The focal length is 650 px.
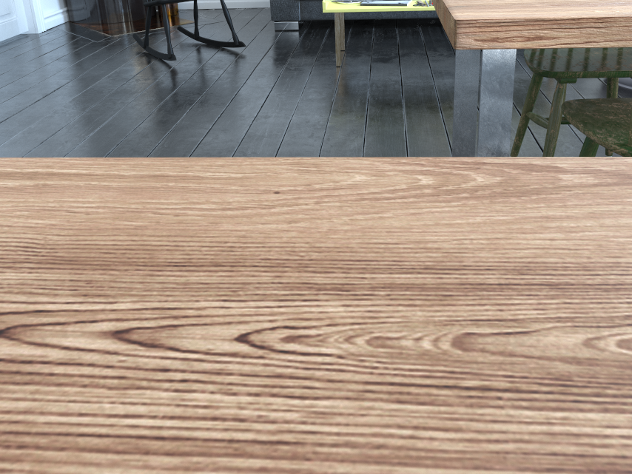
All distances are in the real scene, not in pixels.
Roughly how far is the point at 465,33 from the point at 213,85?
2.46 metres

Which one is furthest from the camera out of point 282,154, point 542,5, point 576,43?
point 282,154

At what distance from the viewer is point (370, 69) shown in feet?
12.4

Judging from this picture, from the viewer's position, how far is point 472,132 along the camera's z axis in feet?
7.34

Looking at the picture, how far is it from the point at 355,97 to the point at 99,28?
297 cm

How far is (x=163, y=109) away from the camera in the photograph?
10.4 ft

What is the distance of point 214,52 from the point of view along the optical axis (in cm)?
426

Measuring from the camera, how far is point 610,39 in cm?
124

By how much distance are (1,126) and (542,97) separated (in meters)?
2.58

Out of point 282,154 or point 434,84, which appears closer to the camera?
point 282,154

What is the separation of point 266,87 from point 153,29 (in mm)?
2112

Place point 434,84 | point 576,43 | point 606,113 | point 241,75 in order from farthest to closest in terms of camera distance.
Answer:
point 241,75 > point 434,84 > point 606,113 > point 576,43

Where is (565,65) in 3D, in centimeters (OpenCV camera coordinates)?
(77, -52, 194)

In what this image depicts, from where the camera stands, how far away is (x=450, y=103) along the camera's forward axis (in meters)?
3.08

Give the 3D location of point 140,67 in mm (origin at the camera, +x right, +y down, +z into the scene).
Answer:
(-1089, -1041, 3950)

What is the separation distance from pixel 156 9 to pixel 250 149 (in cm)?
395

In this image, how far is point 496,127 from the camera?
5.28ft

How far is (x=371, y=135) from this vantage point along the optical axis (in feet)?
8.93

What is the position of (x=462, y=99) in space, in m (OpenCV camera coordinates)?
(0.50, -0.47, 2.18)

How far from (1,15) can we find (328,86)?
2874 mm

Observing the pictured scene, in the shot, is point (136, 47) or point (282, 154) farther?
point (136, 47)

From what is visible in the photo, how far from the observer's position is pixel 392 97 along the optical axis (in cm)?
320

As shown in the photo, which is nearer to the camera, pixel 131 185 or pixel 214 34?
pixel 131 185
